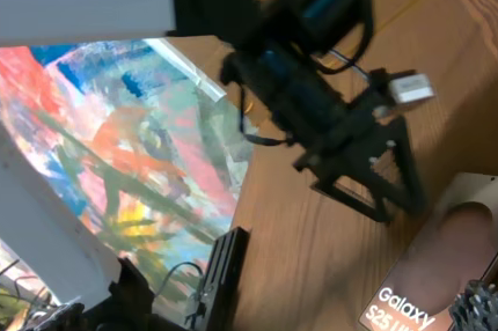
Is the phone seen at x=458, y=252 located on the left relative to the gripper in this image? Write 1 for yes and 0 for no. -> 0
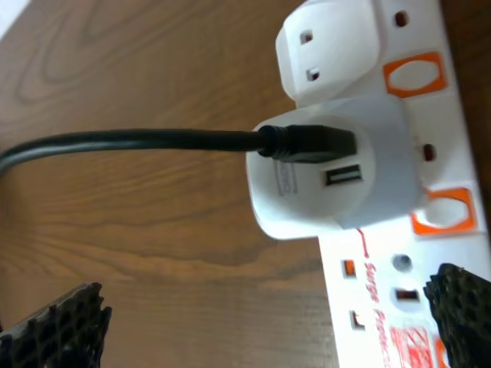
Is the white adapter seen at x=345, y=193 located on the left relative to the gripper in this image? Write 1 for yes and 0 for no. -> 0
